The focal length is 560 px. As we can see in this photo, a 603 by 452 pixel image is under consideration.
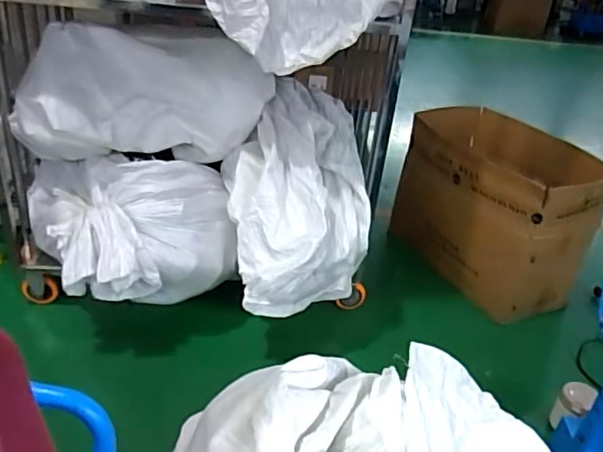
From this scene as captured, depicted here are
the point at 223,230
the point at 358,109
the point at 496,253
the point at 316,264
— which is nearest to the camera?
the point at 316,264

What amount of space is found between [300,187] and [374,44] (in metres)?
1.591

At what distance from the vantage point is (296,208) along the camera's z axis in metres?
1.475

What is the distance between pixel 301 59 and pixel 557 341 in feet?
4.182

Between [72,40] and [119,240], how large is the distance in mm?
603

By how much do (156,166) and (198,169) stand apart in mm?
122

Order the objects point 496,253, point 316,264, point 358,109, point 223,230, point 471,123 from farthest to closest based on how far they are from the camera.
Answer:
point 358,109 → point 471,123 → point 496,253 → point 223,230 → point 316,264

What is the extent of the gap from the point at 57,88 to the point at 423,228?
4.229 feet

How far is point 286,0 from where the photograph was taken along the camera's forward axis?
127.1 centimetres

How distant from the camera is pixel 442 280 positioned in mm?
2006

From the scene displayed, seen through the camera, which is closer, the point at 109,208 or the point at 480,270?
the point at 109,208

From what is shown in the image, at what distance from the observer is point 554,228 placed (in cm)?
168.4

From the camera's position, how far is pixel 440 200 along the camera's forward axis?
6.465ft

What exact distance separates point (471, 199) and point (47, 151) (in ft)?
4.338

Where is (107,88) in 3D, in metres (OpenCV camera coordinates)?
(-0.545, -0.385, 1.572)

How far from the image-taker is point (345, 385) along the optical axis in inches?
27.70

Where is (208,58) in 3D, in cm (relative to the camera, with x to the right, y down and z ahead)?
(-27.8, -50.0, 167.1)

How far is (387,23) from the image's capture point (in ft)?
4.452

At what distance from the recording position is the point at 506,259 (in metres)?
1.788

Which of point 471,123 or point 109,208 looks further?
point 471,123

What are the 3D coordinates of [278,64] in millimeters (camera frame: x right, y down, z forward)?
(-55, -381, 1320)

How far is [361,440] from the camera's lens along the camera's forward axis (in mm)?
619
